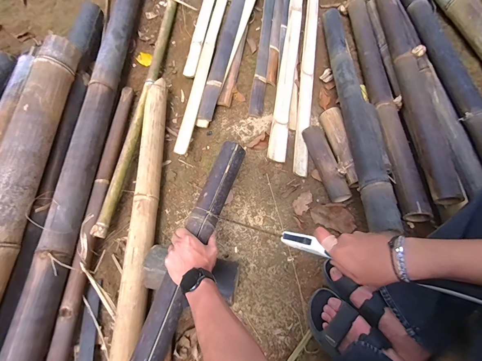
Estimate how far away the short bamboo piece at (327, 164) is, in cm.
77.8
